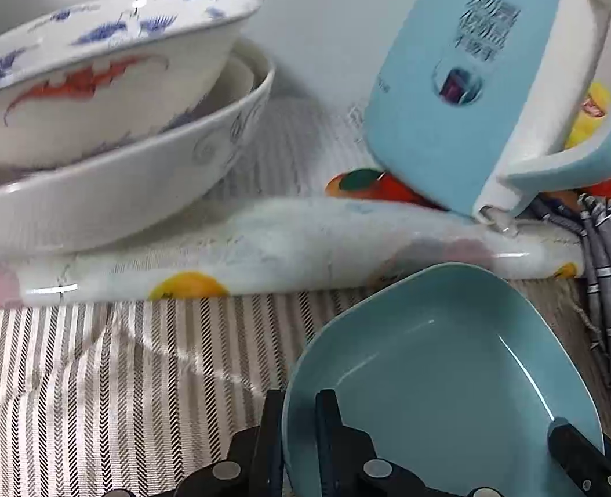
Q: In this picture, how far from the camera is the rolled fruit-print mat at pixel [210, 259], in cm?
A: 15.4 centimeters
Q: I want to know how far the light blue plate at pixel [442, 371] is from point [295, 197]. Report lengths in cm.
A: 12.4 centimeters
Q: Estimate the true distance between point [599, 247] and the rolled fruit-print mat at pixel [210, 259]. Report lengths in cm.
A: 25.5 centimeters
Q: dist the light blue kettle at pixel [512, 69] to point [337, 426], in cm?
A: 19.1 centimeters
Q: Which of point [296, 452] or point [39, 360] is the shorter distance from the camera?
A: point [296, 452]
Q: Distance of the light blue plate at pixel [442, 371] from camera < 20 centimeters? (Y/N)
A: Y
